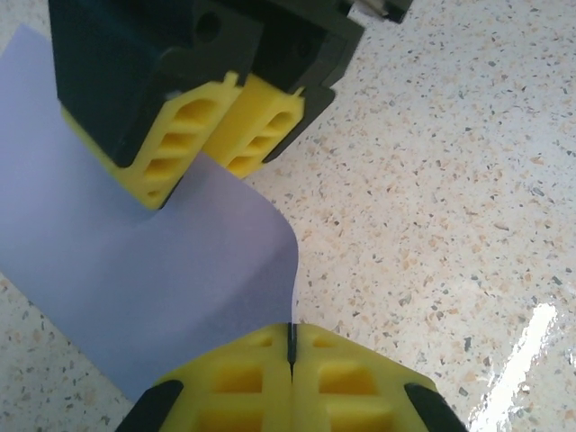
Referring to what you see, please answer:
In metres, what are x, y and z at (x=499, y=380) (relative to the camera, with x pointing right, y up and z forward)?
(0.082, -0.064, 0.134)

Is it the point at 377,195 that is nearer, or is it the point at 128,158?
the point at 128,158

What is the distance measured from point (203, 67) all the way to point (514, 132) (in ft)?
0.535

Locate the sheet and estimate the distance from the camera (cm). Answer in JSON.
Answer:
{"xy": [135, 261], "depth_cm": 14.0}

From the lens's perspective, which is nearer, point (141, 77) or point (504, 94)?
point (141, 77)

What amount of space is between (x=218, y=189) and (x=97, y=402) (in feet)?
0.323

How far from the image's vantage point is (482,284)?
14.7cm

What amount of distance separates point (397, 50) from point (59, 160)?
0.598 ft

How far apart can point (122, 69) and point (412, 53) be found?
0.169 meters

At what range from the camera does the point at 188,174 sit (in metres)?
0.127

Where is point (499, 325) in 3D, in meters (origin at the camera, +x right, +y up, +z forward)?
(0.086, -0.045, 0.141)

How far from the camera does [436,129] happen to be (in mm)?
176

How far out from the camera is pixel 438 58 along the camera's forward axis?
193mm

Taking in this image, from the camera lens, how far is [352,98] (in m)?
0.186

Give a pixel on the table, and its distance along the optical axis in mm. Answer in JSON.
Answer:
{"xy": [450, 225], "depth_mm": 158}

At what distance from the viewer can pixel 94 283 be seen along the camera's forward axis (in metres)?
0.145

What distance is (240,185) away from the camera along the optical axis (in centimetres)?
12.5

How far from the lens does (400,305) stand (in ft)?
0.479

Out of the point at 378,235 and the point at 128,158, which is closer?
the point at 128,158
